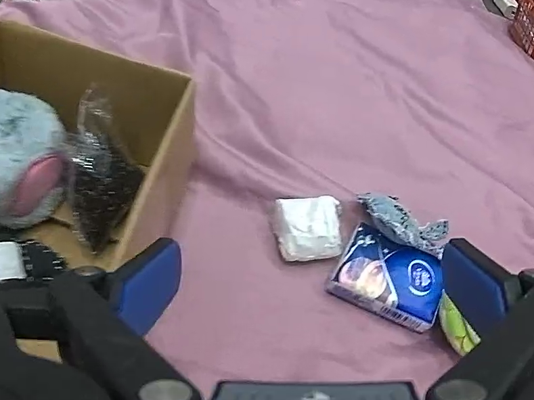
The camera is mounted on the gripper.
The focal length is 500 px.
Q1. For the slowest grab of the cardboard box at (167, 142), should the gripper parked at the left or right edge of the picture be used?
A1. right

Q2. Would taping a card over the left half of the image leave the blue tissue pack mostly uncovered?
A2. yes

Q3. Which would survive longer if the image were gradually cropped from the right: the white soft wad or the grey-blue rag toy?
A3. the white soft wad

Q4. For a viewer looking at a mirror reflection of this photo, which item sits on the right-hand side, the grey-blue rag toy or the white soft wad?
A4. the white soft wad

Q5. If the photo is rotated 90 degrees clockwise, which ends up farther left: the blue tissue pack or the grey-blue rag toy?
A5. the blue tissue pack

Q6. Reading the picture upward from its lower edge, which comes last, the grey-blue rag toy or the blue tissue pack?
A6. the grey-blue rag toy

